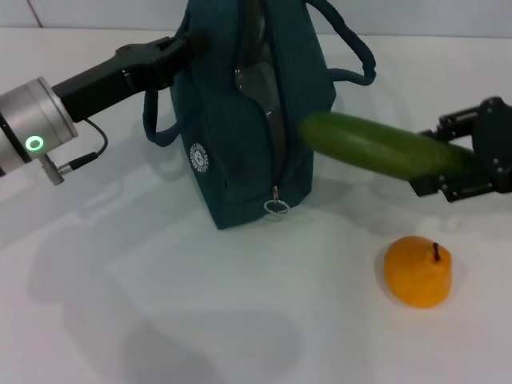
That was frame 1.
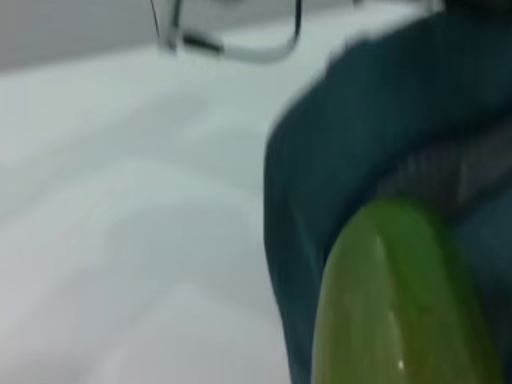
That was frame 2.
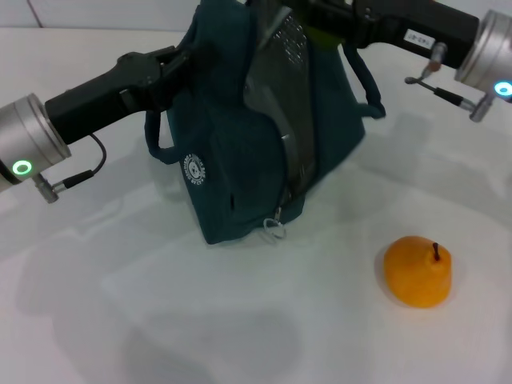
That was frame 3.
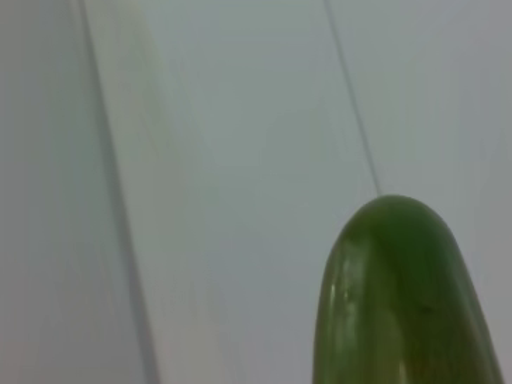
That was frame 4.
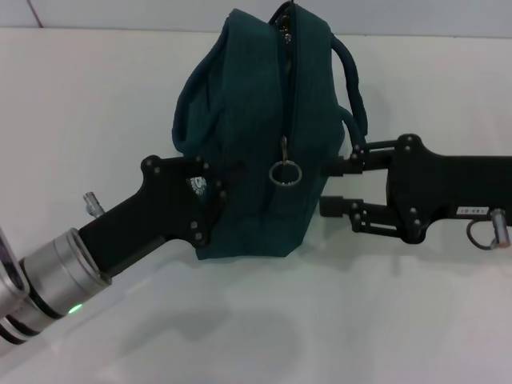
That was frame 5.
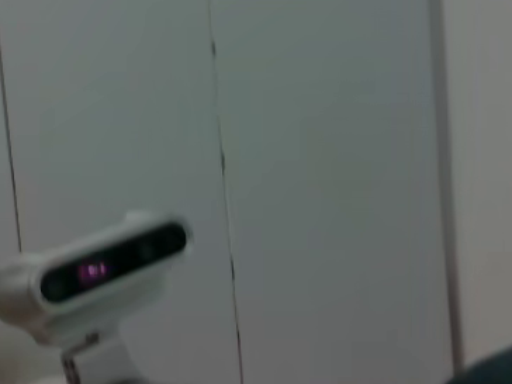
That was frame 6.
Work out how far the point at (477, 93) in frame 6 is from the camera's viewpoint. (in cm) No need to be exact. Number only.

113

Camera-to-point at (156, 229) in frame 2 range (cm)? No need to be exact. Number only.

57

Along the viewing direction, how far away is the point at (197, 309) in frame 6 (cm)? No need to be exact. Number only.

132

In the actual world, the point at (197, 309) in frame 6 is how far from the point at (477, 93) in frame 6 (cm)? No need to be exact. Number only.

53

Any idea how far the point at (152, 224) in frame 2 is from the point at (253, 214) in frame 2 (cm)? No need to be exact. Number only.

7

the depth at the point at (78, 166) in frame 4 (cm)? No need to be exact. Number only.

117

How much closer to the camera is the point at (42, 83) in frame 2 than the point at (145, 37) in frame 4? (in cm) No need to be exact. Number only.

22

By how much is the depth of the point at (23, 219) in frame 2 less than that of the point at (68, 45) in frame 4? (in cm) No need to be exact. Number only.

60

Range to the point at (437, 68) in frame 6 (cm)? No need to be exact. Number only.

123

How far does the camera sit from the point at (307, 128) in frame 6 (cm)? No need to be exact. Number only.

124

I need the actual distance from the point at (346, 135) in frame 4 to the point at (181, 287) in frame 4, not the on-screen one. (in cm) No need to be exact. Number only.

45

